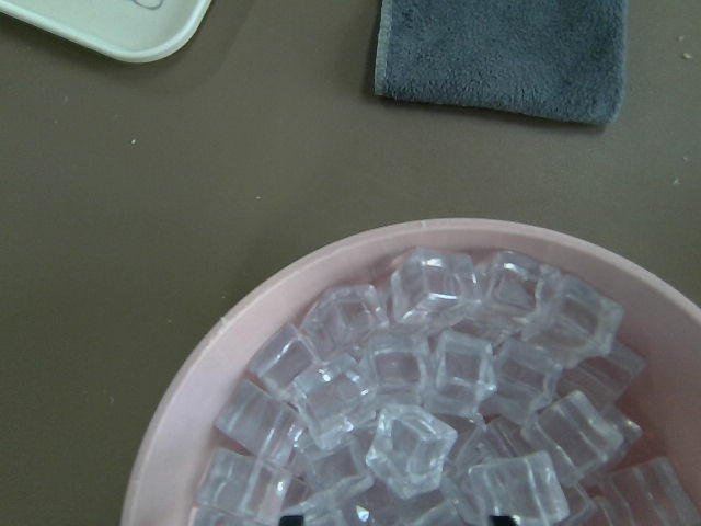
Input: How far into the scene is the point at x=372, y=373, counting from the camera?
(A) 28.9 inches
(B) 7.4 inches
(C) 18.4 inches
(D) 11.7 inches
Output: (B) 7.4 inches
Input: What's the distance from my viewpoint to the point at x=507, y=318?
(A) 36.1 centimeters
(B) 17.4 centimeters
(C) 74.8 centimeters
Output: (B) 17.4 centimeters
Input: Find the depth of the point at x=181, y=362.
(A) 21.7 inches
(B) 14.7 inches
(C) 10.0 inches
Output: (C) 10.0 inches
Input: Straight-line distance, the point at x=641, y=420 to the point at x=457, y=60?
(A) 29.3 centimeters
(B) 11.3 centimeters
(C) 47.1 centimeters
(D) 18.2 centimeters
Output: (D) 18.2 centimeters
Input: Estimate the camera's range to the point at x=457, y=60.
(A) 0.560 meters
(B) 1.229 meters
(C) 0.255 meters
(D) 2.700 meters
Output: (C) 0.255 meters
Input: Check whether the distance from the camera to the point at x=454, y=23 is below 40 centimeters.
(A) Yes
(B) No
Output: (A) Yes
